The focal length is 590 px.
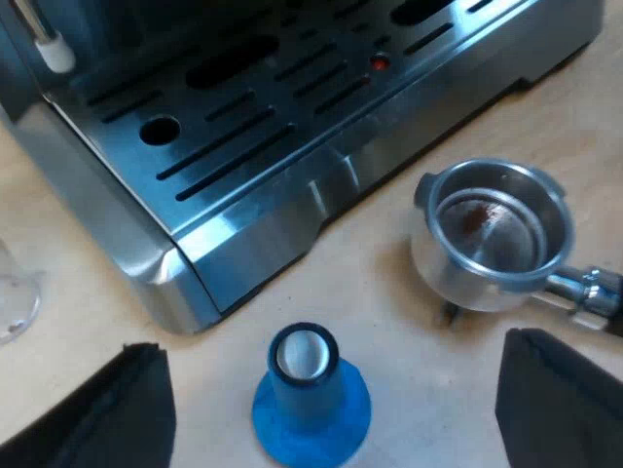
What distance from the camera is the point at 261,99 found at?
0.290 metres

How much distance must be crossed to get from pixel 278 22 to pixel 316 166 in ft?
0.332

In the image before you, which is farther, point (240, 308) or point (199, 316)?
point (240, 308)

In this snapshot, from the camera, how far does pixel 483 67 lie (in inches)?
12.27

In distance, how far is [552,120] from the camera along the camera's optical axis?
0.354 meters

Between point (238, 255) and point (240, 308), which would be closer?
point (238, 255)

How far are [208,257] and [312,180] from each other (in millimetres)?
59

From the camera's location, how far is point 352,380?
0.832ft

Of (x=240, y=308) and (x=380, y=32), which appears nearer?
(x=240, y=308)

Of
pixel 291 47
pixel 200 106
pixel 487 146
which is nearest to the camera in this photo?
pixel 200 106

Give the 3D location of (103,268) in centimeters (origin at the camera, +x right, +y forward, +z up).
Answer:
(-11.1, 30.5, -1.0)

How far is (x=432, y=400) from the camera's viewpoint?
263 mm

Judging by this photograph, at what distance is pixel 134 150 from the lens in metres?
0.273

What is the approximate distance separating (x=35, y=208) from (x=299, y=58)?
0.166 meters

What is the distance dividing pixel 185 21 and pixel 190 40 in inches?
0.48

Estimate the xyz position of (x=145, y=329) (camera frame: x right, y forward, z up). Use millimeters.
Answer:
(-84, 286, -39)

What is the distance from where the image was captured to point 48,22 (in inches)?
10.23

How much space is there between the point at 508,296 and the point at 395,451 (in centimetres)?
8.2

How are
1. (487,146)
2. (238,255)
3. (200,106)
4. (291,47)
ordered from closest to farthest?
(238,255), (200,106), (291,47), (487,146)

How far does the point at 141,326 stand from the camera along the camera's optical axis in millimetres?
286

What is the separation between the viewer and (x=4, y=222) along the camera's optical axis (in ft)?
1.058

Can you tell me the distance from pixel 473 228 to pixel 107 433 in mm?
199

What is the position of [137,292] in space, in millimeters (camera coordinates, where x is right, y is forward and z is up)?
(-77, 250, -18)
